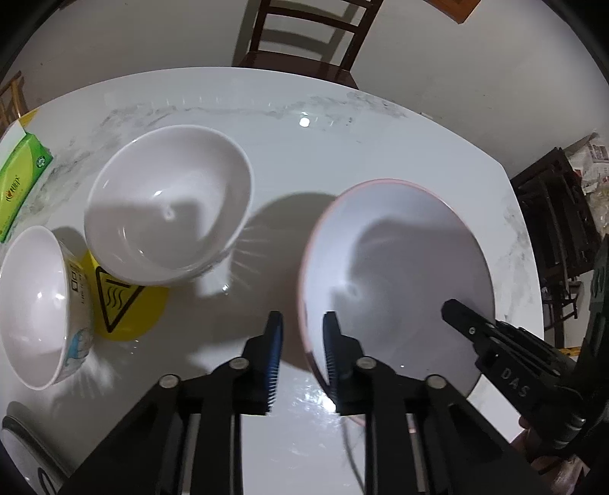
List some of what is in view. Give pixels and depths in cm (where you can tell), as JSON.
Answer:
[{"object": "plain white bowl", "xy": [167, 209], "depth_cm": 17.4}, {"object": "green tissue pack", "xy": [19, 179]}, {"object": "warning triangle", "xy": [125, 304], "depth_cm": 14.3}, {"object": "wooden chair", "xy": [300, 38]}]

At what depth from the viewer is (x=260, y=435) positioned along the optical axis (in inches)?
5.50

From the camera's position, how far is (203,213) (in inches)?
7.16

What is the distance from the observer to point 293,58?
564 millimetres

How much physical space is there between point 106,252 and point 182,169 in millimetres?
90

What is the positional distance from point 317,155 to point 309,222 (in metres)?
0.08

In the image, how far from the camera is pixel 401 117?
1.022 feet

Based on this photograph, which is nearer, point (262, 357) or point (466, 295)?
point (262, 357)

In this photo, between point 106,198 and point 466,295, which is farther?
point 466,295

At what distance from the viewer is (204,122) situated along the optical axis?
0.21 metres

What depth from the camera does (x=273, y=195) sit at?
0.20 m

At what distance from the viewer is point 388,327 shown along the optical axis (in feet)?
0.58

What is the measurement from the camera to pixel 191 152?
0.483ft

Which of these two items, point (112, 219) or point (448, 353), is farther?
point (448, 353)

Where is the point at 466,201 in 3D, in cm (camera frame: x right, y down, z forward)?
(25.1, -8.9, 28.9)

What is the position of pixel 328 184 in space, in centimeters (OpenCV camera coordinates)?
(2.5, -7.3, 22.3)

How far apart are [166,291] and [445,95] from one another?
4.197ft

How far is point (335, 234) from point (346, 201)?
1.12 inches
